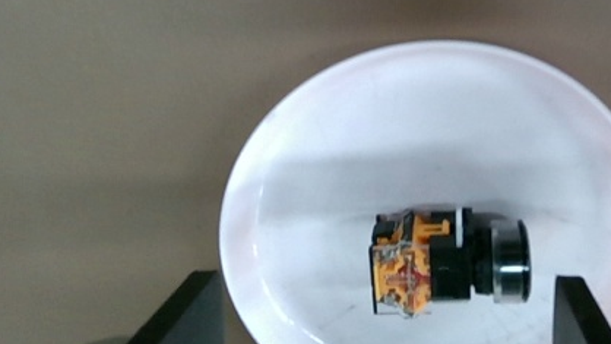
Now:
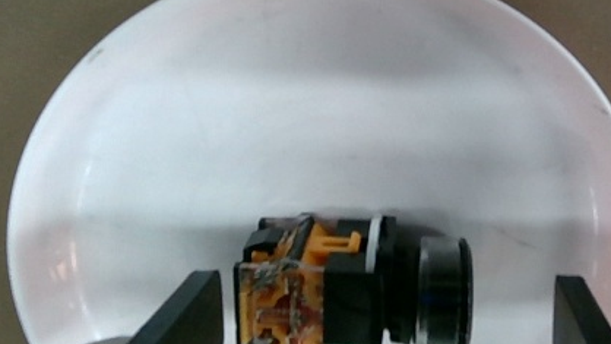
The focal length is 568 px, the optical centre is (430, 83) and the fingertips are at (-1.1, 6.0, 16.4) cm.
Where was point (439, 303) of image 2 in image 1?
[507, 266]
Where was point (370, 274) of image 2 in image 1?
[459, 248]
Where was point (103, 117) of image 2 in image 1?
[270, 155]
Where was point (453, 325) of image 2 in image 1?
[519, 280]
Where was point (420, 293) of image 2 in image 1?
[494, 259]
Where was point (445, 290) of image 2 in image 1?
[511, 256]
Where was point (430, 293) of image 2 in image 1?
[501, 259]
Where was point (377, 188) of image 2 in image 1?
[456, 187]
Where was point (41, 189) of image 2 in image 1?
[236, 207]
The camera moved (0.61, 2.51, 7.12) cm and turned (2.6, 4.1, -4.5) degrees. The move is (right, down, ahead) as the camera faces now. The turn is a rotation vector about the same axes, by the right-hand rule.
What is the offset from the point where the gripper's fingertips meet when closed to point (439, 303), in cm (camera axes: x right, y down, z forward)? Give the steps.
In image 1: (507, 266)
Lens distortion: small
With the camera's turn undone = (507, 266) rotated by (-2.6, -4.1, 4.5) degrees = (451, 298)
Parallax in x = 451 - 439 = 12 px
Pixels from centre = 451 - 430 = 21 px
Depth = (focal length * move right - pixels from centre * move ahead) / parallax = (568 * 0.61 - 21 * 7.12) / 12 = (346.48 - 149.52) / 12 = 196.96 / 12 = 16.4 cm
Right of the camera = (x - centre x) * depth / focal length = (439 - 430) * 16.4 / 568 = 0.3 cm
Down from the camera = (y - centre y) * depth / focal length = (303 - 83) * 16.4 / 568 = 6.4 cm
Offset = (right, down, depth) - fingertips = (0.3, 6.4, 16.4) - (-1.1, 6.0, 16.4) = (1.4, 0.4, 0.0) cm
Between the fingers? yes
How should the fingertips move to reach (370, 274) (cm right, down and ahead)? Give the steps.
In image 1: (459, 248)
Lens distortion: small
With the camera's turn undone = (459, 248) rotated by (-2.6, -4.1, 4.5) degrees = (404, 276)
Parallax in x = 404 - 370 = 34 px
Pixels from centre = 404 - 430 = -26 px
Depth = (focal length * move right - pixels from centre * move ahead) / parallax = (568 * 0.61 - (-26) * 7.12) / 34 = (346.48 - (-185.12)) / 34 = 531.6 / 34 = 15.6 cm
Right of the camera = (x - centre x) * depth / focal length = (370 - 430) * 15.6 / 568 = -1.6 cm
Down from the camera = (y - centre y) * depth / focal length = (274 - 83) * 15.6 / 568 = 5.2 cm
Offset = (right, down, depth) - fingertips = (-1.6, 5.2, 15.6) - (-1.1, 6.0, 16.4) = (-0.5, -0.8, -0.8) cm
Between the fingers? yes
